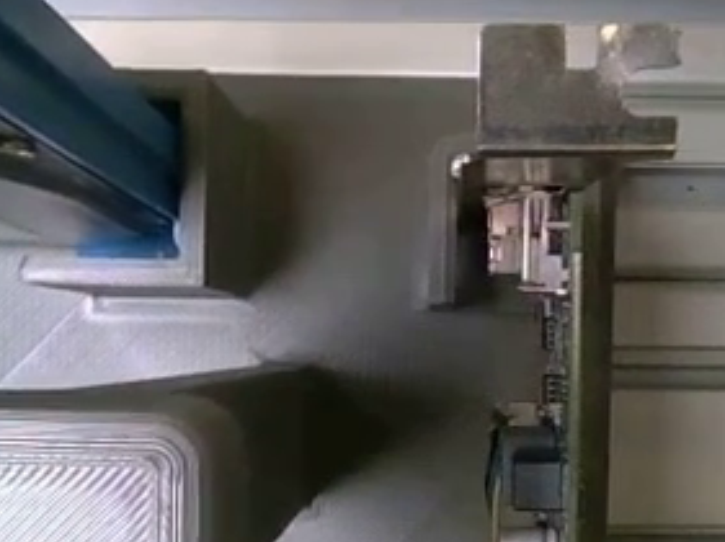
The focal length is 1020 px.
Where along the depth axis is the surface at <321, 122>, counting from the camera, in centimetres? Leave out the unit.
22.3
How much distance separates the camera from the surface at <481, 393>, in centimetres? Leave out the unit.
21.5
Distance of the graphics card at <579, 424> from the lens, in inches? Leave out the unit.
5.3
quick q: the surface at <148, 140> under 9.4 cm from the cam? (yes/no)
No.
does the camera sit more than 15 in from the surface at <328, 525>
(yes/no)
No.
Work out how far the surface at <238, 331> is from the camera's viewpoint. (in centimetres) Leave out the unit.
22.0
